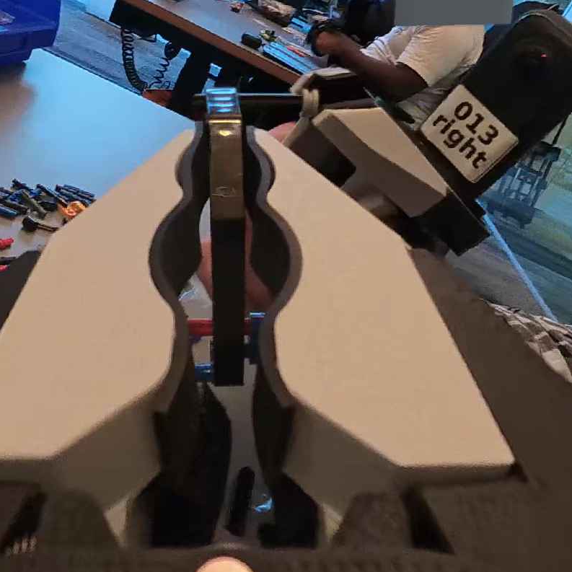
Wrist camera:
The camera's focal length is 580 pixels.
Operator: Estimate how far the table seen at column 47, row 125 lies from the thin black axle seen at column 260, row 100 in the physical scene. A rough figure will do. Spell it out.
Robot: Four hundred seventeen millimetres
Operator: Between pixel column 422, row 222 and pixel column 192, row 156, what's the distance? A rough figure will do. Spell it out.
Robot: One hundred eight millimetres
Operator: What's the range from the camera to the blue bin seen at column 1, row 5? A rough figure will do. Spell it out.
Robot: Five hundred seventy-two millimetres
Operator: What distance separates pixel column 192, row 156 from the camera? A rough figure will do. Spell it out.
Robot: One hundred fifteen millimetres
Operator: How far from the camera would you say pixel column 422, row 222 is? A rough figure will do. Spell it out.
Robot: Two hundred one millimetres
